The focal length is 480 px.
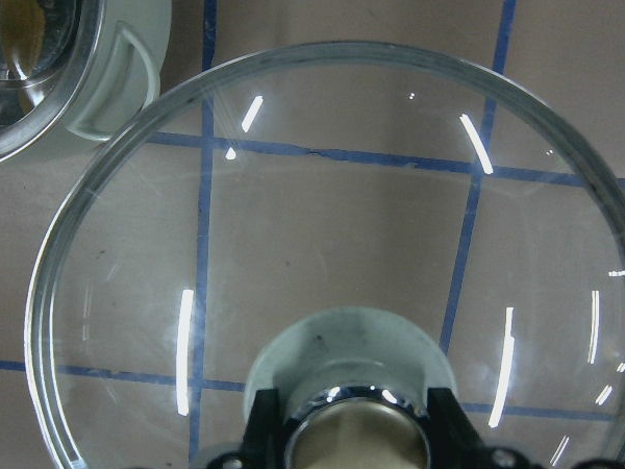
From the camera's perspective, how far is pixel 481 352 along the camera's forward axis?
468mm

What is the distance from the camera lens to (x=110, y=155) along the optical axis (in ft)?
0.589

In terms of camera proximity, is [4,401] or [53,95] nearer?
[53,95]

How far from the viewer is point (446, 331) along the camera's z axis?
46.4 centimetres

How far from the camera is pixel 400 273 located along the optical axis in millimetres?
450

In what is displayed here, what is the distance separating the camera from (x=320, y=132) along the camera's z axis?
41.6cm

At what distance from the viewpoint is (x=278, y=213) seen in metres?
0.435

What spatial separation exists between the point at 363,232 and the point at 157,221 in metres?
0.184

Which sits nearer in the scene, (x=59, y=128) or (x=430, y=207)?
(x=59, y=128)

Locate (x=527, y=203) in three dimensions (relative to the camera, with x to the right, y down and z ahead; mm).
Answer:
(191, -27, 429)

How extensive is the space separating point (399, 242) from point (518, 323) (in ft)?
0.457

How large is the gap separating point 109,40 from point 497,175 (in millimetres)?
319

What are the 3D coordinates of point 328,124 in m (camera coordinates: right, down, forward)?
(0.014, -0.094, 0.414)

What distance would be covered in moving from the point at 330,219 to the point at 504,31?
0.210m

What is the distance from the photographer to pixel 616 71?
15.69 inches

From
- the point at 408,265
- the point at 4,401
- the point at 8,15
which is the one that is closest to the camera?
the point at 8,15

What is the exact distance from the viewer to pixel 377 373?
0.143 m

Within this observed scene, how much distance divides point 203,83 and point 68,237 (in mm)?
76

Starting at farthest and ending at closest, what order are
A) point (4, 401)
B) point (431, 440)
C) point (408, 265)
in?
point (4, 401) → point (408, 265) → point (431, 440)

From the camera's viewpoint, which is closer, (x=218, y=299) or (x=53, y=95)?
(x=53, y=95)

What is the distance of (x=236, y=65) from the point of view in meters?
0.176

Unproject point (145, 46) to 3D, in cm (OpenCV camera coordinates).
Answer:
(-9.8, -11.0, 28.5)

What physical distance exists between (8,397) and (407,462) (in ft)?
1.656
